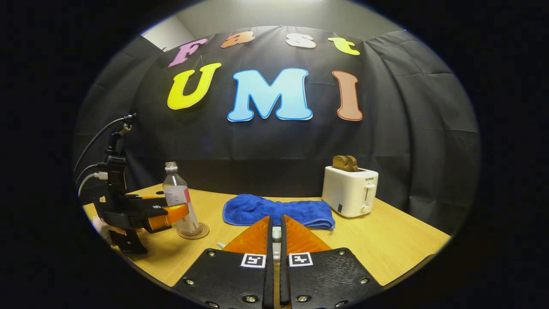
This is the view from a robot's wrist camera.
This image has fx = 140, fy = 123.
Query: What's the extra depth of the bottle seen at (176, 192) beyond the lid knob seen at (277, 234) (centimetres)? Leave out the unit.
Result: 11
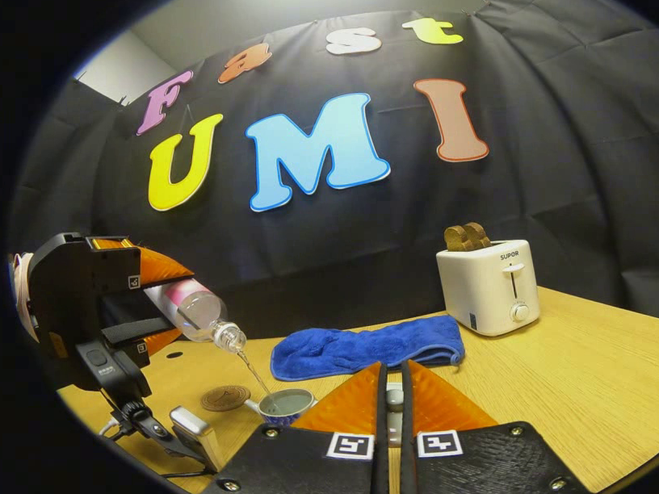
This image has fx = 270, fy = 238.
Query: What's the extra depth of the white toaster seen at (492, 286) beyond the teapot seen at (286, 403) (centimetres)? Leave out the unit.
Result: 11
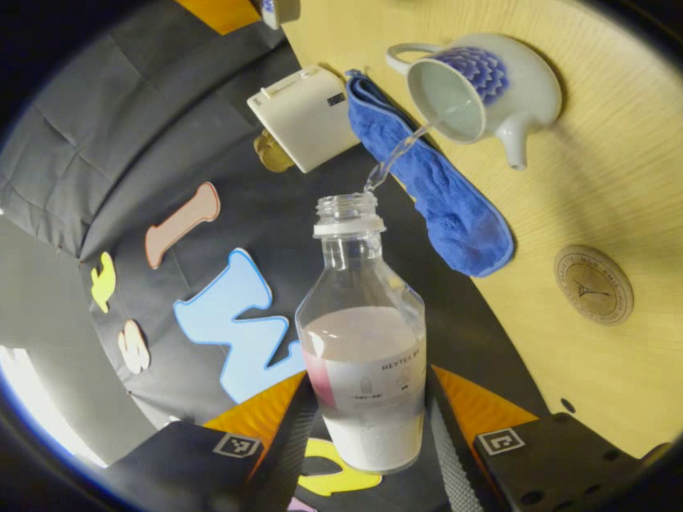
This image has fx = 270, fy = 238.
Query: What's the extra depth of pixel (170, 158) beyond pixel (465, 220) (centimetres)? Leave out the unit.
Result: 27
